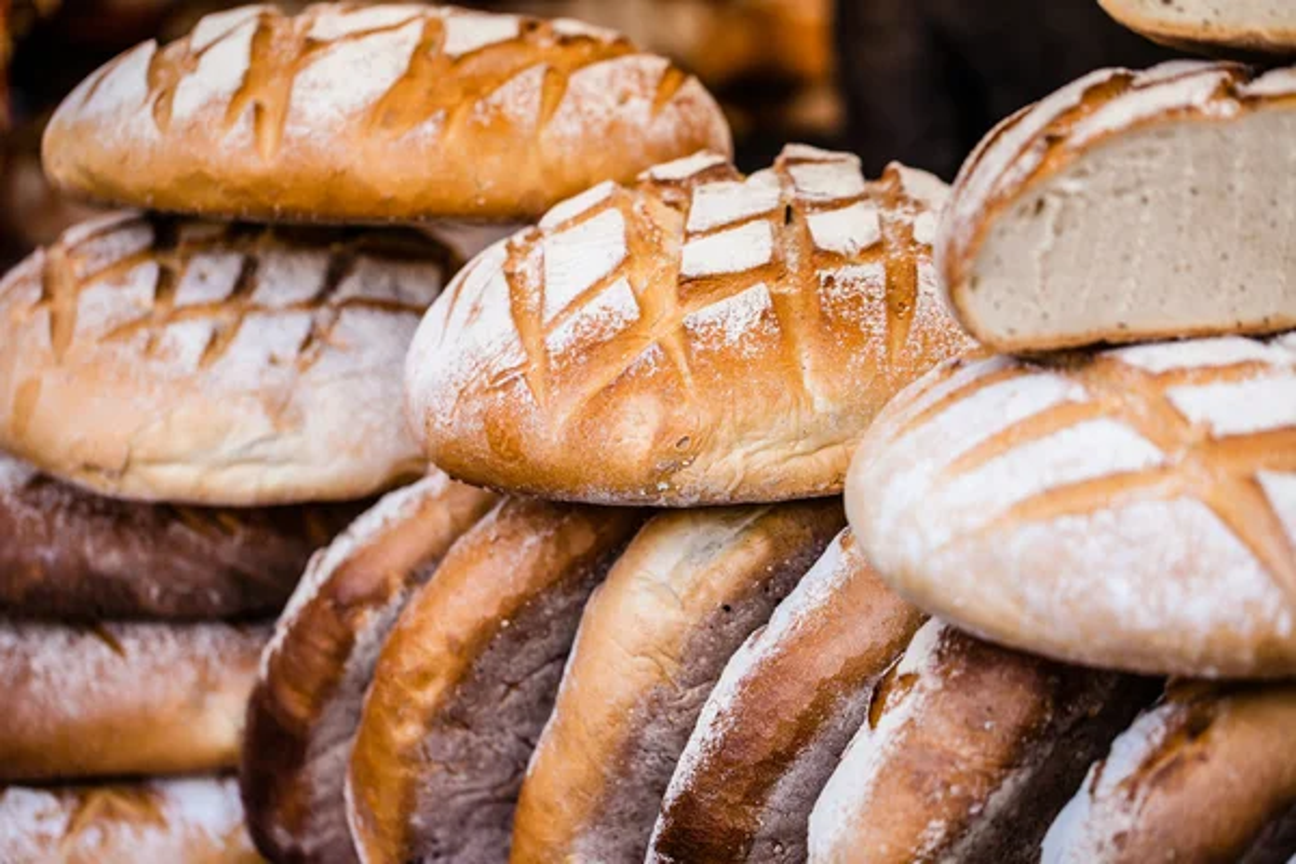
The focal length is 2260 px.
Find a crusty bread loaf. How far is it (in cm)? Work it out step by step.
Pixel: (687, 333)
Edges: (411, 411), (929, 268)
Apparent size = √((929 − 411)² + (411 − 268)²) = 537 px
Actual size ≈ 28.0 cm
Distance from the camera = focal length × actual size ÷ apparent size = 2260 × 28.0 ÷ 537 = 117.8 cm
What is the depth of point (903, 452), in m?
1.01
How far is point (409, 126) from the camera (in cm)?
141.0
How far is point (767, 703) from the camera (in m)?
1.10
